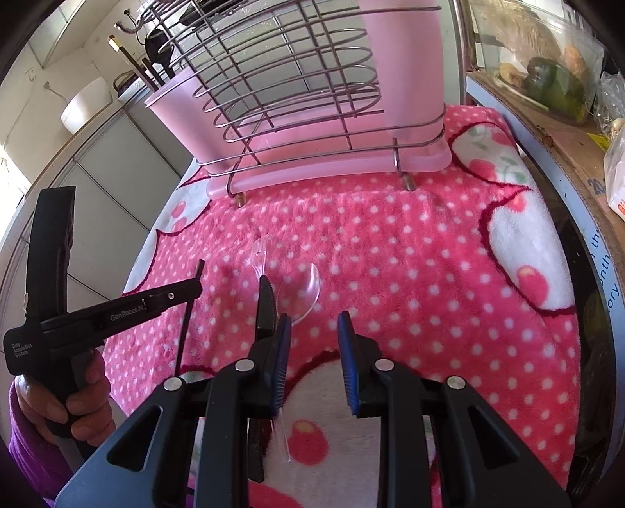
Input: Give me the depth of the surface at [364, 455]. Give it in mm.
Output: 109 mm
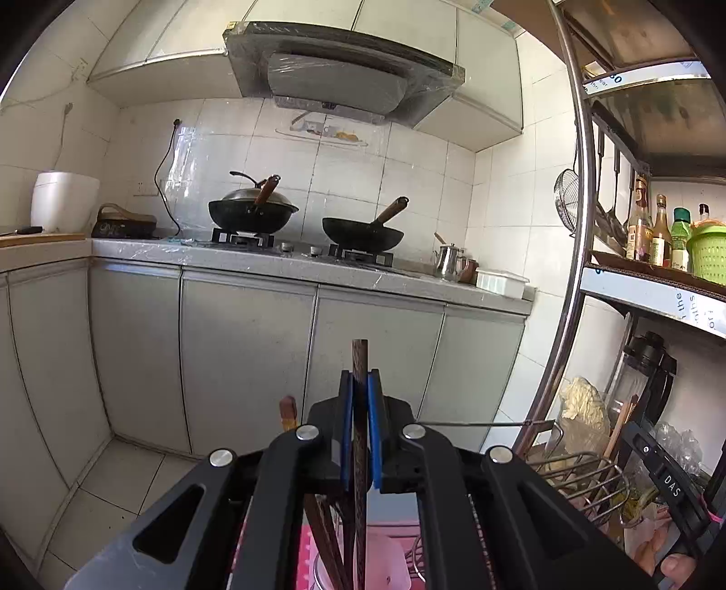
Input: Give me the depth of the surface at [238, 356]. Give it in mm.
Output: 744 mm
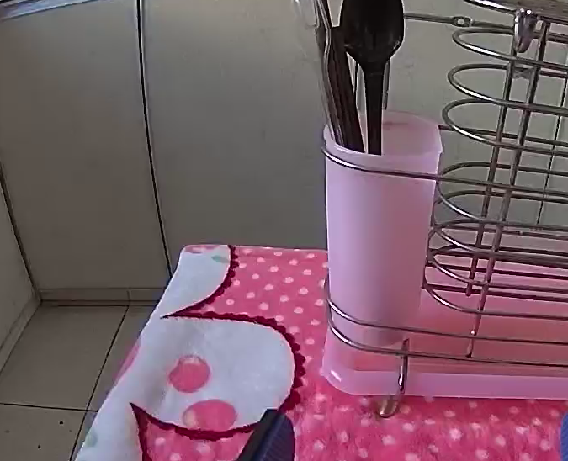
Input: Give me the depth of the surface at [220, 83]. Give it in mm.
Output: 925 mm
